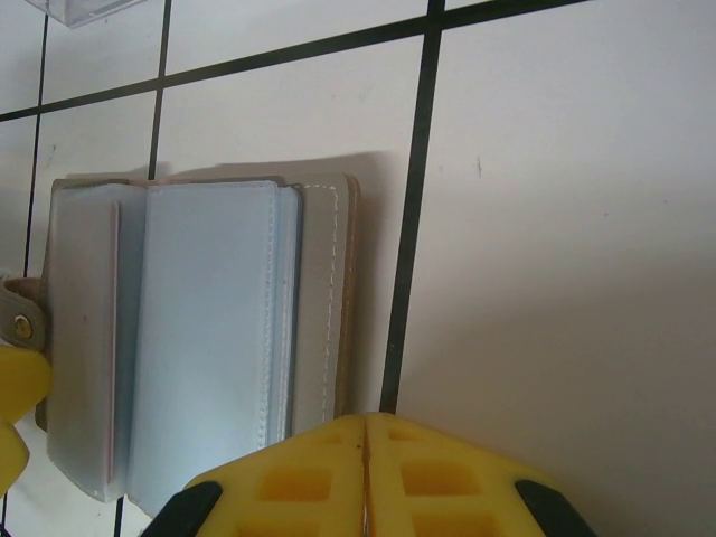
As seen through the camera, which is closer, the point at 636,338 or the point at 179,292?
the point at 636,338

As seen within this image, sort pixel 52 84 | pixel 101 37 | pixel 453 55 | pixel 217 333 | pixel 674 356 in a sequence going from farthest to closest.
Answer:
pixel 52 84 → pixel 101 37 → pixel 217 333 → pixel 453 55 → pixel 674 356

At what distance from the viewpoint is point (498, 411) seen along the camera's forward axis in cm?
8.0

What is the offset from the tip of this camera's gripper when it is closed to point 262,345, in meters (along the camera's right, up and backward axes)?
(-0.024, 0.018, -0.007)

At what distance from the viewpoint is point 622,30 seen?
0.070m

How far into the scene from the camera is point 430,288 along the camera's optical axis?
0.088m

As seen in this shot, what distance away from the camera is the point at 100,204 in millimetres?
129

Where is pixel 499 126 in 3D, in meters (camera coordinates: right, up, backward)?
(0.026, 0.027, -0.081)

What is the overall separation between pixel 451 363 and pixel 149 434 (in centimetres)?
9.4

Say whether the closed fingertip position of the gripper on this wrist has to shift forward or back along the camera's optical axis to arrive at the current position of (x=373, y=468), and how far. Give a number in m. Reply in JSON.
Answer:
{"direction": "back", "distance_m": 0.025}

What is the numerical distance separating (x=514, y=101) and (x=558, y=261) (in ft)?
0.099

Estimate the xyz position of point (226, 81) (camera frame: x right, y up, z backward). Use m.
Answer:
(-0.038, 0.055, -0.126)

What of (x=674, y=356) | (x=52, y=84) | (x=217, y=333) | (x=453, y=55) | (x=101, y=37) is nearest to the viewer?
(x=674, y=356)

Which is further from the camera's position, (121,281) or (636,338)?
(121,281)

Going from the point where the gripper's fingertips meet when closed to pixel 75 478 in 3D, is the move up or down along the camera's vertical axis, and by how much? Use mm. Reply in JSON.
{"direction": "down", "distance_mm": 33}

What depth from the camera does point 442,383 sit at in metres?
0.086

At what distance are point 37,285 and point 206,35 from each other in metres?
0.120

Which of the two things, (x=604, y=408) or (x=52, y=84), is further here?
(x=52, y=84)

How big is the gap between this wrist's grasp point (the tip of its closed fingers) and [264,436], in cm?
2.5

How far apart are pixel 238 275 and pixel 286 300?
0.016 meters

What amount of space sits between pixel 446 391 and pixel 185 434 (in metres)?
0.074

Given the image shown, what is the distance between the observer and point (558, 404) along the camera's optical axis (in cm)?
7.4

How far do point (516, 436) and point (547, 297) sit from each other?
2.5 centimetres

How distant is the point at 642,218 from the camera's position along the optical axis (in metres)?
0.068

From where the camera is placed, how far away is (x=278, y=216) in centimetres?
9.7

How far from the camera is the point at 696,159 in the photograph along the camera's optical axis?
0.064 m

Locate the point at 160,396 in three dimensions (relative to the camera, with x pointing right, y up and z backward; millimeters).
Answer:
(-55, -35, -123)
